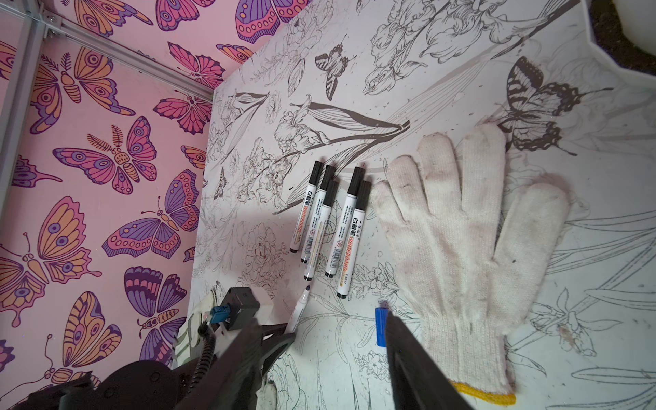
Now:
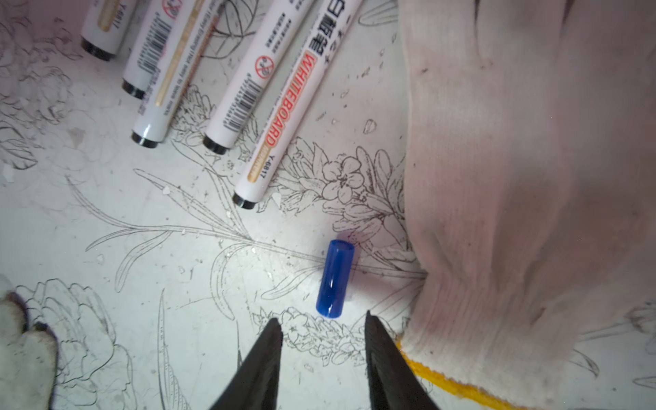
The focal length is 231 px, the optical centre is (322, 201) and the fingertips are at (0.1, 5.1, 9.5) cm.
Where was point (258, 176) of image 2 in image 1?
[344, 283]
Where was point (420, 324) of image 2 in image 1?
[424, 345]
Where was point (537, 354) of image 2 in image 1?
[483, 353]
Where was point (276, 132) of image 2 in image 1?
[346, 264]
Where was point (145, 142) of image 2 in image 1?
[307, 278]
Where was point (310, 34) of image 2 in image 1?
[349, 230]
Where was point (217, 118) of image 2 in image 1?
[328, 264]
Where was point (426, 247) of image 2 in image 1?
[413, 302]
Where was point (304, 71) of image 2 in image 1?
[350, 242]
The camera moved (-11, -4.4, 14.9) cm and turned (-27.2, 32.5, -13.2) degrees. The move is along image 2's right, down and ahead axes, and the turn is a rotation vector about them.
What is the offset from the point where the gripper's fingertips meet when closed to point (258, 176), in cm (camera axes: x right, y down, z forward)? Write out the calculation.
In image 1: (344, 283)
Lens distortion: small
With the camera's turn undone = (344, 283) rotated by (27.2, -32.5, 13.2) degrees = (197, 157)
Shift in x = 197 - 258 = -61 px
Pixels from centre = 197 - 322 = -125 px
Depth = (focal length * move right - pixels from centre * move ahead) / shift = (231 * (-11) - (-125) * 14.9) / (-61) = (-2541 - (-1862.5)) / (-61) = -678.5 / (-61) = 11.1 cm
Right of the camera = (x - centre x) * depth / focal length = (258 - 322) * 11.1 / 231 = -3.1 cm
Down from the camera = (y - centre y) * depth / focal length = (176 - 201) * 11.1 / 231 = -1.2 cm
Offset = (right, down, depth) - fingertips = (-3.1, -1.2, 11.1) - (0.1, 5.1, 9.5) = (-3.2, -6.3, 1.6) cm
Between the fingers? no
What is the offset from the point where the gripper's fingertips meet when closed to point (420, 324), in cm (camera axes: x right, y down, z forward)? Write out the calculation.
In image 1: (424, 345)
Lens distortion: small
With the camera's turn undone = (424, 345) rotated by (27.2, -32.5, 13.2) degrees = (264, 217)
Shift in x = 264 - 420 = -156 px
Pixels from centre = 264 - 322 = -58 px
Depth = (focal length * move right - pixels from centre * move ahead) / shift = (231 * (-11) - (-58) * 14.9) / (-156) = (-2541 - (-864.2)) / (-156) = -1676.8 / (-156) = 10.7 cm
Right of the camera: about 4.6 cm
Down from the camera: about 5.3 cm
Offset = (right, down, depth) - fingertips = (4.6, 5.3, 10.7) - (0.1, 5.1, 9.5) = (4.5, 0.2, 1.2) cm
Between the fingers? maybe
